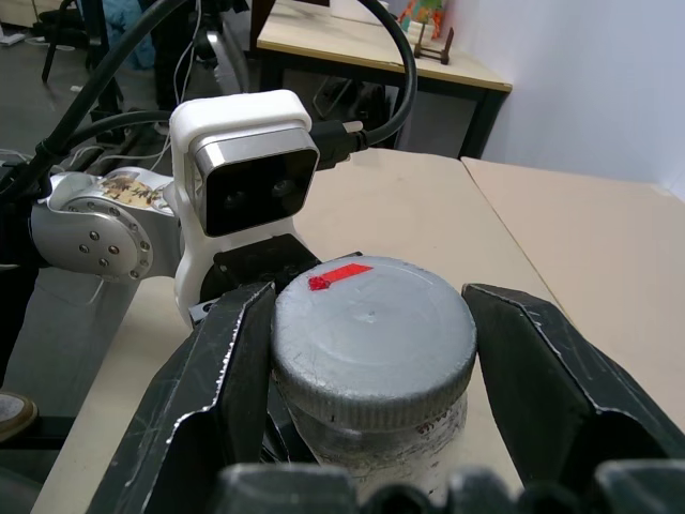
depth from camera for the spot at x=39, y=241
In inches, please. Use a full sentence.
Measured from the camera, the spot at x=39, y=241 is 9.4 inches away.
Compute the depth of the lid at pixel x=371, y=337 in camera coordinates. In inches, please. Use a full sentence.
From the lens, the lid at pixel x=371, y=337 is about 3.6 inches away.
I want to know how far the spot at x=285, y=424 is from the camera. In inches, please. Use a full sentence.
Judging by eye, the spot at x=285, y=424 is 4.6 inches from the camera.
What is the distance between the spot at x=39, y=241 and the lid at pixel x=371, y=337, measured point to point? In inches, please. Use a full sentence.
The spot at x=39, y=241 and the lid at pixel x=371, y=337 sit about 9.2 inches from each other.
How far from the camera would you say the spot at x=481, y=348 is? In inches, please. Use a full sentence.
The depth of the spot at x=481, y=348 is 3.6 inches.
